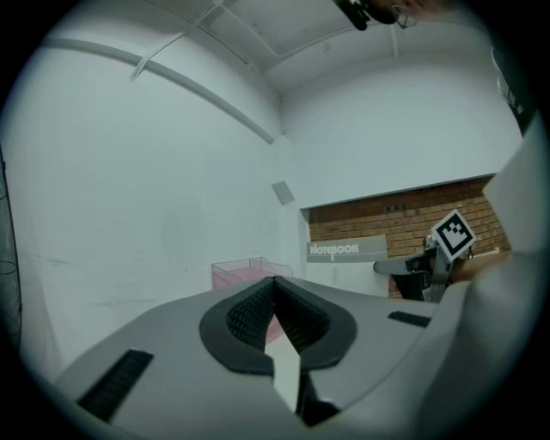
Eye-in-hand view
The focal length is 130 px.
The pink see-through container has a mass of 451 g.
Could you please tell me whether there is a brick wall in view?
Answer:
Yes, there is.
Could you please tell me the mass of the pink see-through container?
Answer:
451 g
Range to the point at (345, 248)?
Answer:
11.2 inches
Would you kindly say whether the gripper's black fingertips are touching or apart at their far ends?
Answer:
The fingertips appear to be touching, or very nearly so, at their far ends.
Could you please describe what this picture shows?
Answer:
A fisheye view from a gripper with black fingers shows a room with tall white walls, a patch of brickwork, a pink see-through container and a black-and-white square marker.
